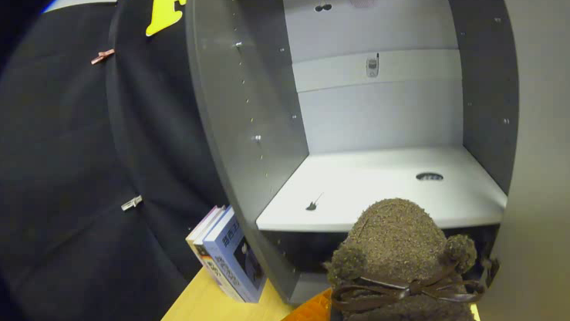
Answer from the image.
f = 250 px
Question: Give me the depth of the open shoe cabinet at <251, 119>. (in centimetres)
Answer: Maybe 35.6 cm.

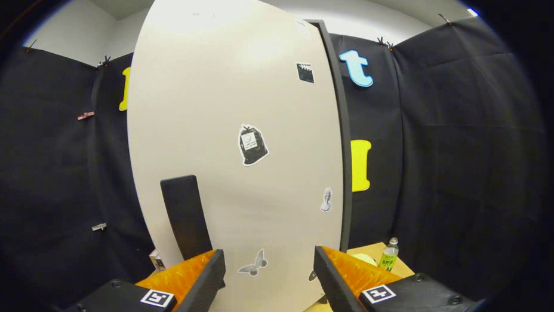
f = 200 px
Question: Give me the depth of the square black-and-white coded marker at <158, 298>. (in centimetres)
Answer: Maybe 5.5 cm.

